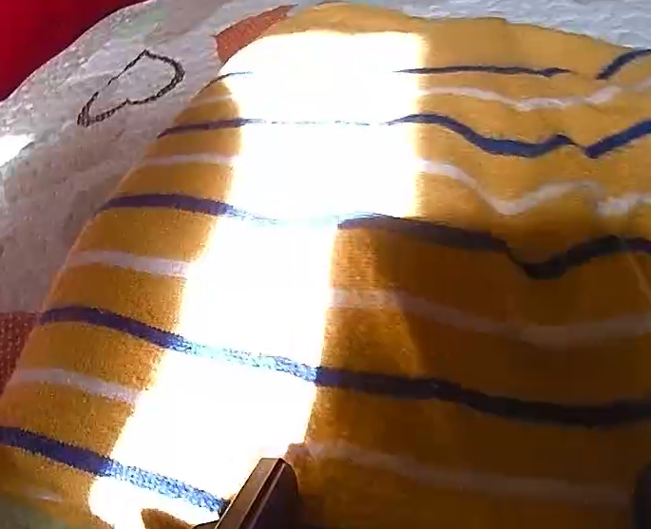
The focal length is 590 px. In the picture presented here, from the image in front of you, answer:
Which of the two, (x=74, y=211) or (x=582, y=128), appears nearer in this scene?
(x=582, y=128)

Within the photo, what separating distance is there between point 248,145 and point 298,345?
8.4cm

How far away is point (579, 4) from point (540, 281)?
13.16 inches

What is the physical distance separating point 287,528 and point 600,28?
367 millimetres

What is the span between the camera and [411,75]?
0.204 meters

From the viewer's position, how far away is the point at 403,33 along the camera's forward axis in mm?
250

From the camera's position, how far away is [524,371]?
0.124 meters

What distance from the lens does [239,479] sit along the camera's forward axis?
127mm

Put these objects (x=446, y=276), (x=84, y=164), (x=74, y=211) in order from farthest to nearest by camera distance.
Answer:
(x=84, y=164) → (x=74, y=211) → (x=446, y=276)

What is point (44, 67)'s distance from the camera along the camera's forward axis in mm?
628

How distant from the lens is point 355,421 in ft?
0.413

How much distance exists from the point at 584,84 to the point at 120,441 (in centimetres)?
18.1

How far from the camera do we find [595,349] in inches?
4.79

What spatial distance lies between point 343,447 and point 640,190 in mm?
109

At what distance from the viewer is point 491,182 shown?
15.3 cm

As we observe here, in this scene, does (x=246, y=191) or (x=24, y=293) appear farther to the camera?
(x=24, y=293)

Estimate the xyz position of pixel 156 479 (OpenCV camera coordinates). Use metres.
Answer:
(-0.044, 0.051, 0.133)

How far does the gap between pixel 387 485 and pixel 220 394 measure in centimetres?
4.9

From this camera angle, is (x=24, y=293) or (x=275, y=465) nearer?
(x=275, y=465)

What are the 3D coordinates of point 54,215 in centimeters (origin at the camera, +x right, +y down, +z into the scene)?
(-17.2, -3.3, 33.9)

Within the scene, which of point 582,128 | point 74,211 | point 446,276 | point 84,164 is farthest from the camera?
point 84,164

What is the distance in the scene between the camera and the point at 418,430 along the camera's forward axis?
121 mm

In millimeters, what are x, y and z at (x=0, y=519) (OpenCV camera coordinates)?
(-124, 85, 174)
